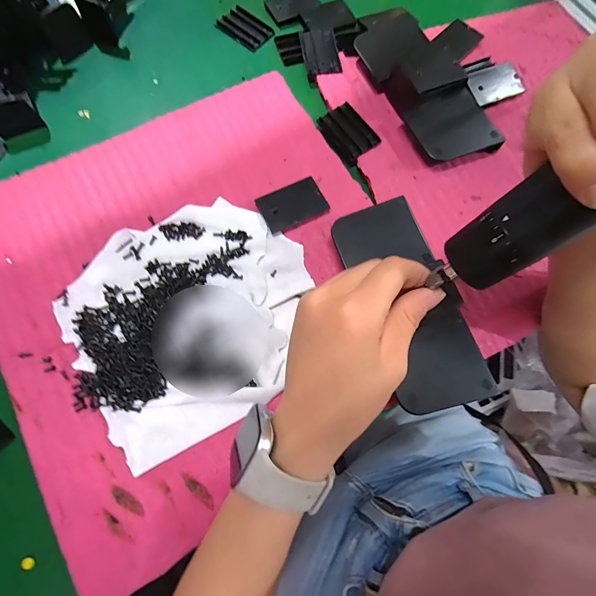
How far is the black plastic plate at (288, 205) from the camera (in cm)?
28.9
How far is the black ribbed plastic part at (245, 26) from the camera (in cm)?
35.5
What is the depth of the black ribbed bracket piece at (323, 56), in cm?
34.1
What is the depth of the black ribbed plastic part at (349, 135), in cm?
31.2
